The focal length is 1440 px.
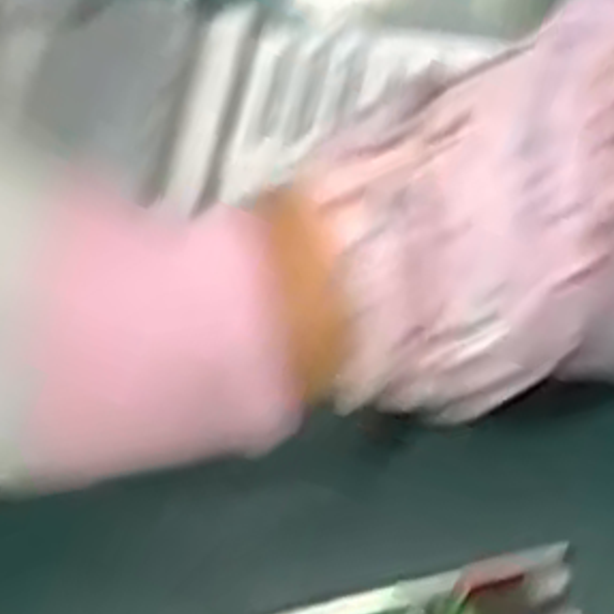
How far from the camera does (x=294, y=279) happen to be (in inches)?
12.04

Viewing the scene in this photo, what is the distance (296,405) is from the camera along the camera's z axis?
0.309 m

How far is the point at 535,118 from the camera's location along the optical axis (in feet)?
1.004

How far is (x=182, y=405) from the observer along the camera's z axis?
1.001 feet

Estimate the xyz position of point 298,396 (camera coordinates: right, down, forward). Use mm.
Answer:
(-2, 19, 309)

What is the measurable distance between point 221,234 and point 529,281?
71 millimetres

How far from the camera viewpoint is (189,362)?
0.305 metres

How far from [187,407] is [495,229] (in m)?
0.074

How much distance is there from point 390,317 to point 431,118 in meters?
0.046

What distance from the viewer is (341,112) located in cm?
44.5

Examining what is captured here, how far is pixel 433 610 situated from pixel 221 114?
0.177 meters

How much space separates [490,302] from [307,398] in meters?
0.045

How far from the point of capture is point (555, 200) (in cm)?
30.1

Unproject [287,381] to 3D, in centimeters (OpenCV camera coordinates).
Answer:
(-0.4, 1.6, 30.8)

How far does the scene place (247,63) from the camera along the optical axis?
1.494 feet

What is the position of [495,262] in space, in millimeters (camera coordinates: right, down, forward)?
(39, -9, 300)

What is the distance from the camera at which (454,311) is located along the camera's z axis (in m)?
0.302
